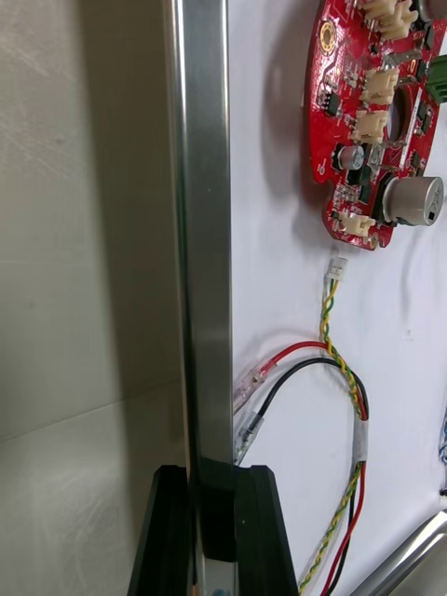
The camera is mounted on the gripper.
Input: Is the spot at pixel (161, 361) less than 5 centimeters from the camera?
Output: No.
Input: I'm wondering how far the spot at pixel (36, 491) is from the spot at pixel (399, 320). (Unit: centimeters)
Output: The distance is about 16.4 centimeters.
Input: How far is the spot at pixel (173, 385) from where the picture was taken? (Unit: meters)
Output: Roughly 0.112 meters.
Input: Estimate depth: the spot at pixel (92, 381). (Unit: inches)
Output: Estimated at 3.8 inches.
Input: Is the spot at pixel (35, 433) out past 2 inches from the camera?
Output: Yes.
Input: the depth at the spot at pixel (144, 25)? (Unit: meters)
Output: Its depth is about 0.085 meters.
